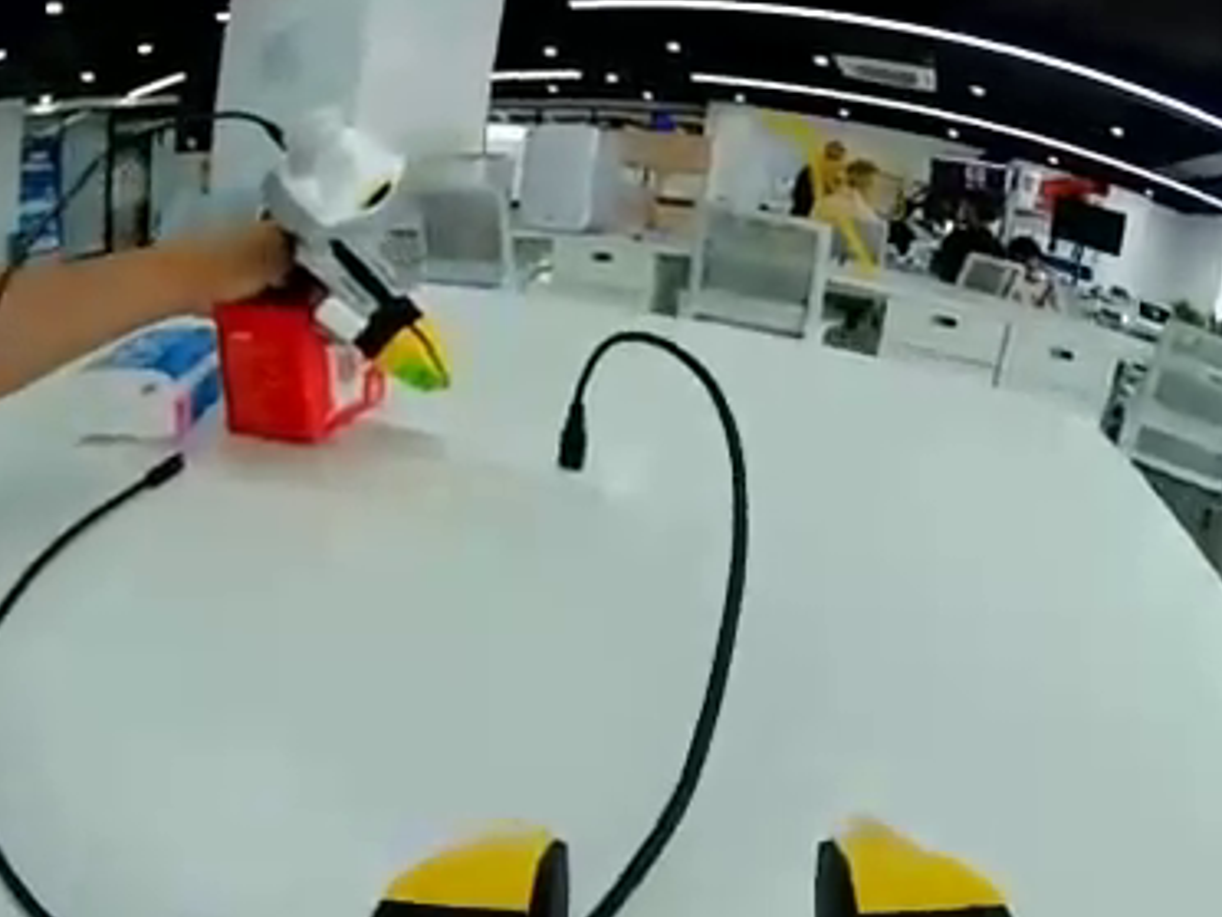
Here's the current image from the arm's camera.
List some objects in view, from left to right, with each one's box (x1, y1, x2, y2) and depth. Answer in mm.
red box: [214, 299, 384, 444]; 408 mm
white office chair: [397, 154, 512, 286]; 2348 mm
white office chair: [545, 233, 657, 312]; 2177 mm
white office chair: [683, 204, 831, 339]; 2131 mm
white office chair: [956, 253, 1025, 299]; 3318 mm
black monitor: [1051, 197, 1127, 256]; 4099 mm

